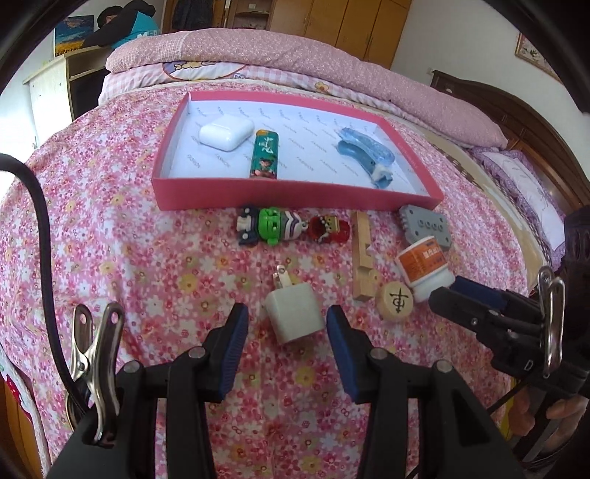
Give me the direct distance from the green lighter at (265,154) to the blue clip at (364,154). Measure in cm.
12.0 cm

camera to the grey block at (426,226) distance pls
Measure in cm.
18.6 cm

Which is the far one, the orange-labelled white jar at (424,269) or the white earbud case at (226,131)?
The white earbud case

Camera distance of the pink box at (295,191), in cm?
15.8 cm

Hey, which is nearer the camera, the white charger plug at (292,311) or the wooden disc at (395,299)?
The white charger plug

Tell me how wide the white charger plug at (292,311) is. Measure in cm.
2.9 cm

